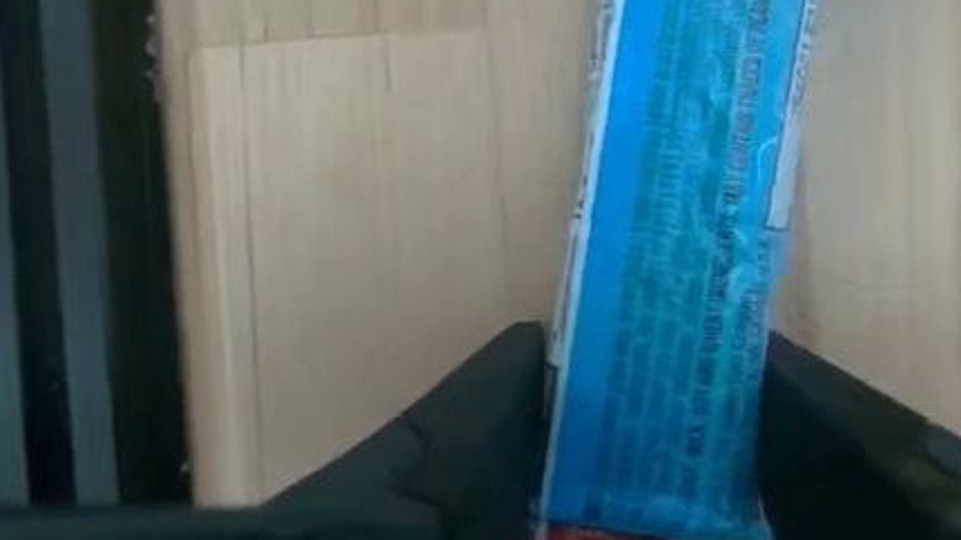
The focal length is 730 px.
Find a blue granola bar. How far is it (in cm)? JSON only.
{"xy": [681, 181], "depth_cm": 8.9}
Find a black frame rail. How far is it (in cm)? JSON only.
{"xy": [56, 181], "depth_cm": 9.4}
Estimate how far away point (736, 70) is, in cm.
8.9
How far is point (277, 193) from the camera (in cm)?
9.9
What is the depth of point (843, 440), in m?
0.073
